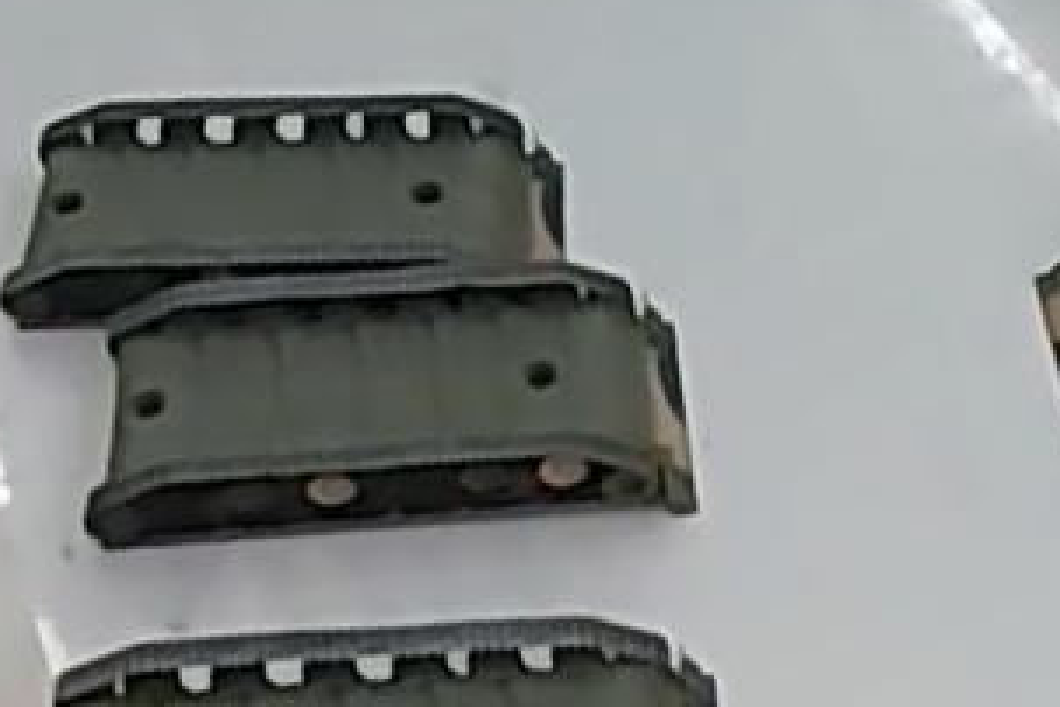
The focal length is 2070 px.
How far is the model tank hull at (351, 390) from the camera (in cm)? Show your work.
Edge pixels: (112, 417), (683, 383)
Actual size ≈ 9.9 cm
Size in the image = sqrt((683 - 112)^2 + (417 - 383)^2) = 572 px
Depth = focal length * actual size / size in the image = 2070 * 9.9 / 572 = 35.8 cm
